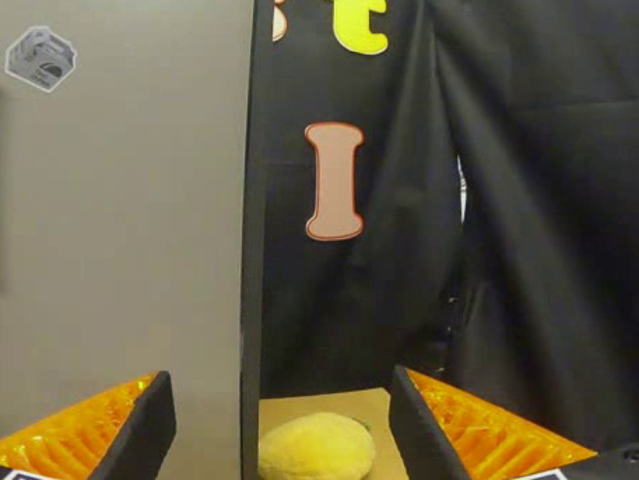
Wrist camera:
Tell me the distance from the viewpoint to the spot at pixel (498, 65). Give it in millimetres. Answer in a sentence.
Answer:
The depth at the spot at pixel (498, 65) is 957 millimeters.
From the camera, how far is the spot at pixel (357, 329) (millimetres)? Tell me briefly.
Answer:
The spot at pixel (357, 329) sits 1167 millimeters from the camera.
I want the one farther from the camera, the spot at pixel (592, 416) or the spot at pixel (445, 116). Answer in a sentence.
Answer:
For the spot at pixel (592, 416) versus the spot at pixel (445, 116), the deeper object is the spot at pixel (445, 116).
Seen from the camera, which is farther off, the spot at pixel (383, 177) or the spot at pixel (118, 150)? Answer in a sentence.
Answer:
Measured from the camera, the farther of the spot at pixel (383, 177) and the spot at pixel (118, 150) is the spot at pixel (383, 177).
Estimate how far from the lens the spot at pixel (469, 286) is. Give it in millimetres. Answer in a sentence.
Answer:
In camera coordinates, the spot at pixel (469, 286) has a depth of 1122 millimeters.
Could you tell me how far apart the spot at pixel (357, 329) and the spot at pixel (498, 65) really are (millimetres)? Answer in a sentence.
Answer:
The direct distance between the spot at pixel (357, 329) and the spot at pixel (498, 65) works out to 849 millimeters.
